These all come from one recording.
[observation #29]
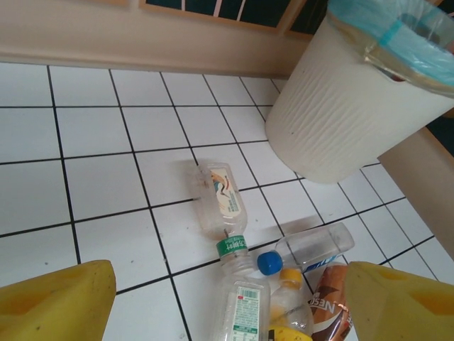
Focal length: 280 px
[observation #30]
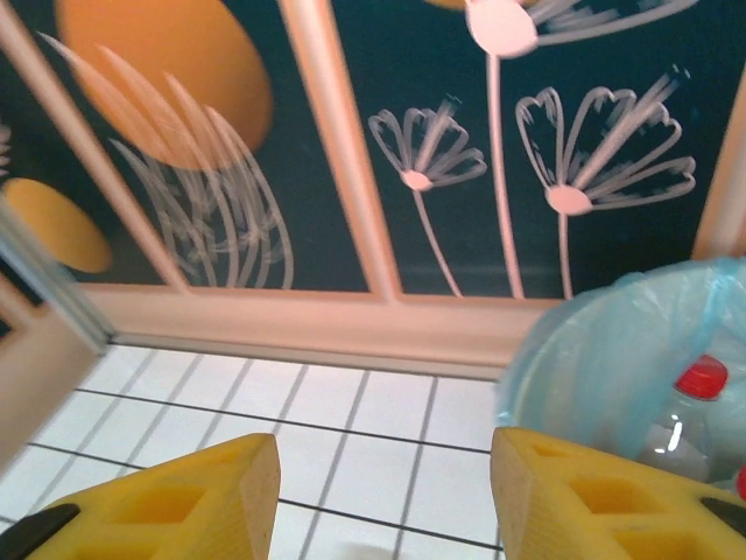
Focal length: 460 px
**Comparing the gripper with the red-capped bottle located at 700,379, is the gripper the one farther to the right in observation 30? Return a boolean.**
False

